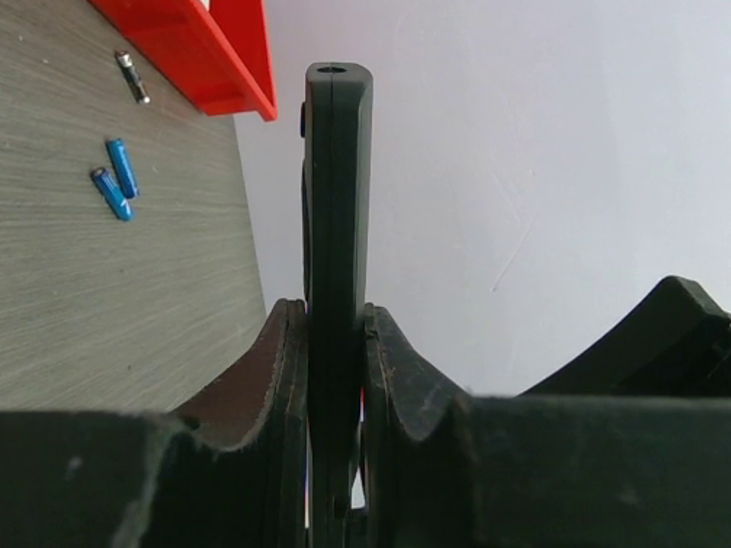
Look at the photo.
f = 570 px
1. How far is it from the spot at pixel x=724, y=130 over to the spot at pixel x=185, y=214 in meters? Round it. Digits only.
0.69
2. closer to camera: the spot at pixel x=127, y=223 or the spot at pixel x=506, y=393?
spot at pixel x=127, y=223
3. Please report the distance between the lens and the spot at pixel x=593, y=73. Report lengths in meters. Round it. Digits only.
0.75
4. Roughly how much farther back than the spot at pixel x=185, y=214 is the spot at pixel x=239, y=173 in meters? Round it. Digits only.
0.21
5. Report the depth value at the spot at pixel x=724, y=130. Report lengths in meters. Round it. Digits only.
0.75
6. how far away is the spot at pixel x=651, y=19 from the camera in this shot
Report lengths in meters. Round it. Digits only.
0.74
